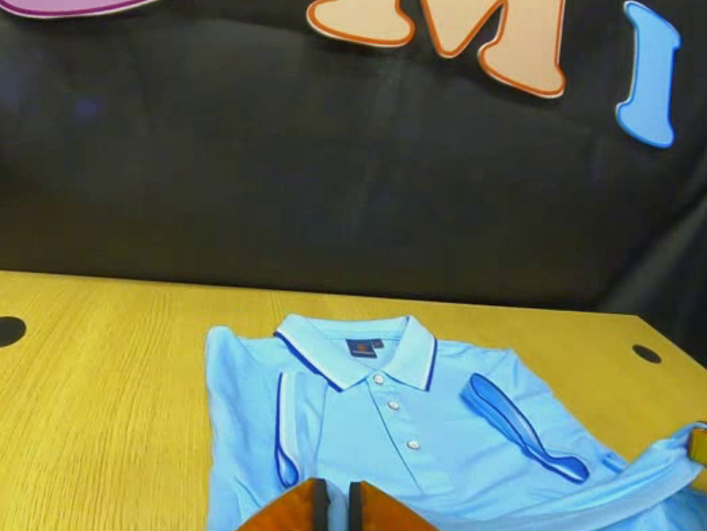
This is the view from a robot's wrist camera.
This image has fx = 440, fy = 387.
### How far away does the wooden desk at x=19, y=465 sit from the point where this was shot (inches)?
7.3

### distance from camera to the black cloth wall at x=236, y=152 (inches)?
16.2

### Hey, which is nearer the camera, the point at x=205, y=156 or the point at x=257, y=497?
point at x=257, y=497

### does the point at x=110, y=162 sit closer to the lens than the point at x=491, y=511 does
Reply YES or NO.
NO

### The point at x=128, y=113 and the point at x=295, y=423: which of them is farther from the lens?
point at x=128, y=113

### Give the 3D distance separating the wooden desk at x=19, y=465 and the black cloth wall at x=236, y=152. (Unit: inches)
14.2

